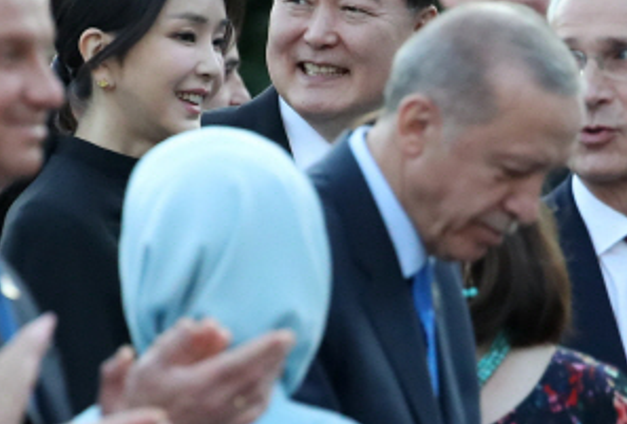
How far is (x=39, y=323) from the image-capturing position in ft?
17.4

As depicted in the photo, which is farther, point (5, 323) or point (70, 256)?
point (70, 256)

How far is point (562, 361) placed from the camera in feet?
24.0

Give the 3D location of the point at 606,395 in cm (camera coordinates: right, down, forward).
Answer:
(51, 32, 722)

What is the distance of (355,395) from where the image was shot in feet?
21.6

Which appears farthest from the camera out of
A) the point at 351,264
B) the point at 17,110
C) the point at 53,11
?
the point at 53,11

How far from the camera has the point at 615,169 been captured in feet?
29.6

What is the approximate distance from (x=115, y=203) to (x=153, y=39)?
38.2 inches

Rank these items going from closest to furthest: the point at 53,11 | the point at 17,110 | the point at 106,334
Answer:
1. the point at 17,110
2. the point at 106,334
3. the point at 53,11

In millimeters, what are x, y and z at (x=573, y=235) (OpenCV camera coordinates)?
(562, 50, 8990)

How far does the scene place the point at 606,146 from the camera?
9069 mm

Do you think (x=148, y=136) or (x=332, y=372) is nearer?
(x=332, y=372)

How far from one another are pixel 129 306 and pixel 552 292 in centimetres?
182

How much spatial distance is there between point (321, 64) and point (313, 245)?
5.23 meters

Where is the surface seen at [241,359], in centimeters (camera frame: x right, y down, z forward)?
(-9, 19, 535)

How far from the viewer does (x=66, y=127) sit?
390 inches

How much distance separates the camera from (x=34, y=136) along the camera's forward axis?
582 cm

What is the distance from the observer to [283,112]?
10.8 m

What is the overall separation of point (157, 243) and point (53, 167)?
317 cm

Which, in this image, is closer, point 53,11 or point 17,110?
point 17,110

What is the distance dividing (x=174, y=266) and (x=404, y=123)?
51.5 inches

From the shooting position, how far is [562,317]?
7.43 metres

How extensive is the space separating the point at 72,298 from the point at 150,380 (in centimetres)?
271
